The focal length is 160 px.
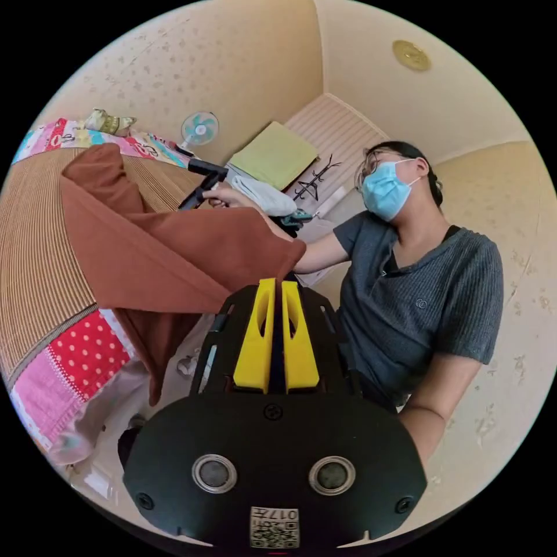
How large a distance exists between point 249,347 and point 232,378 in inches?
0.67

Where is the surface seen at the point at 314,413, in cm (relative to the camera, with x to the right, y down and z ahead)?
(1.1, 4.4, 4.5)

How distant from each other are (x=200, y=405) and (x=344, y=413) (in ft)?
0.17

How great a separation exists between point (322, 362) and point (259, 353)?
1.16 inches

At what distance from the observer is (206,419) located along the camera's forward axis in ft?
0.14

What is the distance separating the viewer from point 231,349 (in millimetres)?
72

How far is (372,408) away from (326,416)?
0.02 m

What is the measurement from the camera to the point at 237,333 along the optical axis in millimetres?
80

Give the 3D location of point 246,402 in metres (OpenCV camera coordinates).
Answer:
(-0.013, 0.042, 0.048)

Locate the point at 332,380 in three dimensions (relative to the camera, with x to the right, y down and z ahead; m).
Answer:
(0.021, 0.041, 0.061)

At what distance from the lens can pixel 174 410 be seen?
0.04 meters

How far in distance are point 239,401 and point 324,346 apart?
4.6 centimetres

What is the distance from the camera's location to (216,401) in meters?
0.05

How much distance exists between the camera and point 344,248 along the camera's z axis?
0.49 meters

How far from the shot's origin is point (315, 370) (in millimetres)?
65

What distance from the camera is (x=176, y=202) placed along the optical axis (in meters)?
0.60

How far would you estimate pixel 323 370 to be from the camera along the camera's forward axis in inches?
2.58
